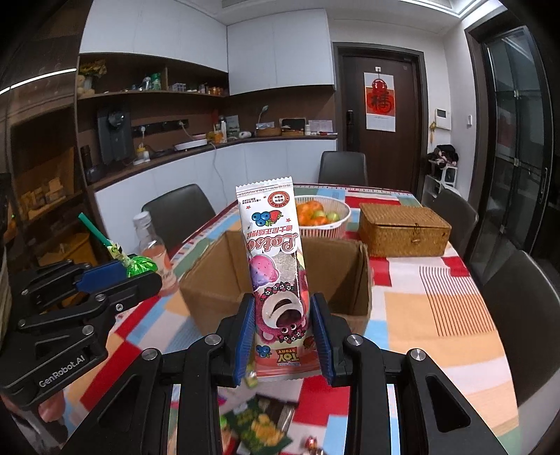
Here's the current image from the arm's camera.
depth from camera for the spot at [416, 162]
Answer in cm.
192.8 cm.

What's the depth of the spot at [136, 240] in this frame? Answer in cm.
94.6 cm.

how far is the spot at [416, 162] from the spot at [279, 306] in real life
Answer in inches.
98.5 in.

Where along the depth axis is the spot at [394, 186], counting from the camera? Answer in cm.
219.9 cm.

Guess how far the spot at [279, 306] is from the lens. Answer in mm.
108 mm.

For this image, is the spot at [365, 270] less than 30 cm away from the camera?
Yep.

